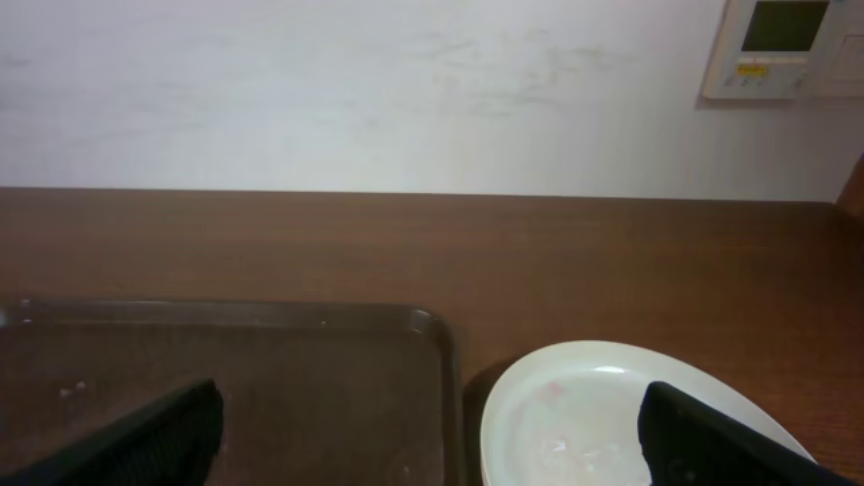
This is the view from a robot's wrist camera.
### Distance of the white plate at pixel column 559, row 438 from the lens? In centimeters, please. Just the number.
27.9

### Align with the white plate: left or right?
right

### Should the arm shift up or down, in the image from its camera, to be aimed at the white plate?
down

